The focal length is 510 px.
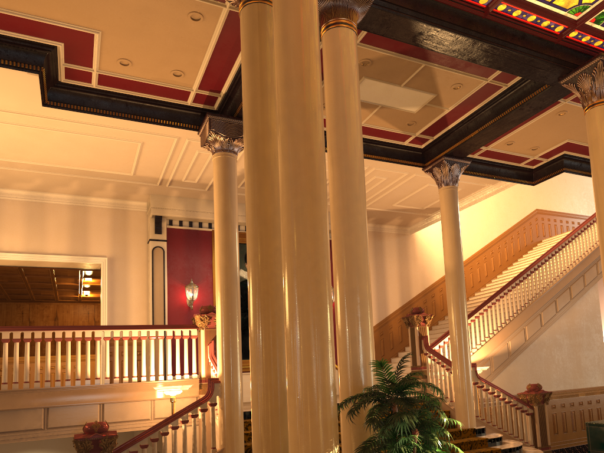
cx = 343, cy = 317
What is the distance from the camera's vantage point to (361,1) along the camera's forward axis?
16.5 ft

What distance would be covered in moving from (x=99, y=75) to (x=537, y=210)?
49.7 feet

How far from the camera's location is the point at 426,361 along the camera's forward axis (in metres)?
10.3

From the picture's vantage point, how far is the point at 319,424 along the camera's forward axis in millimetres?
3418

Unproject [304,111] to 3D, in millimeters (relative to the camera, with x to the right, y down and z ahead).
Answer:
(-291, -1475, 3669)

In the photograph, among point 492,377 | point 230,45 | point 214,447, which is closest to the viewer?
point 230,45

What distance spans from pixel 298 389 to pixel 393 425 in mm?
802

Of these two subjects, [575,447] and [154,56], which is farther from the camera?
[575,447]

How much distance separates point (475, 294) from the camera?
1629 centimetres

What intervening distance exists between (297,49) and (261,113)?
2.73 feet

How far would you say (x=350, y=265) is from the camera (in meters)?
4.67

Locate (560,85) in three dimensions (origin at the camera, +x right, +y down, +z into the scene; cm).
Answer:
(305, -330, 730)

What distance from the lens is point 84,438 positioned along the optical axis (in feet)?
20.5

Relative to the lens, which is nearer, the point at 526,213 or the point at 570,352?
the point at 570,352

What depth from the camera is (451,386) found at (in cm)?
962

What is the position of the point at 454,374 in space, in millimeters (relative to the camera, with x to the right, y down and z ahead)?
(2042, 1031, 9277)

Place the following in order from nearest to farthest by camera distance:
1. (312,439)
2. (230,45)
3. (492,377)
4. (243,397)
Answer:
(312,439), (230,45), (492,377), (243,397)

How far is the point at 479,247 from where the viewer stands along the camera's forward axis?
16.7 m

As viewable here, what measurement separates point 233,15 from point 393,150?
4.26m

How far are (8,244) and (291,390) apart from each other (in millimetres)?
9956

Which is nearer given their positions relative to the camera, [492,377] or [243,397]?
[492,377]

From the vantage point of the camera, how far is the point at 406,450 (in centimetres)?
369

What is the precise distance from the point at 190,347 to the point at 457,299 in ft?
20.4
